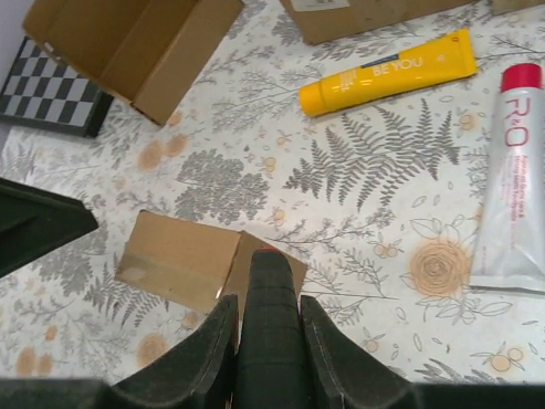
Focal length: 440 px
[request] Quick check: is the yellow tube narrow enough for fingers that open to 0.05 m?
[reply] yes
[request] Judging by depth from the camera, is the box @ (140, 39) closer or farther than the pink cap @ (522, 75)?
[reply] farther
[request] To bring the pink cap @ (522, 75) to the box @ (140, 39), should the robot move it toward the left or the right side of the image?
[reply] left
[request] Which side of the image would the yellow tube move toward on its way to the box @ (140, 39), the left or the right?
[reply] left
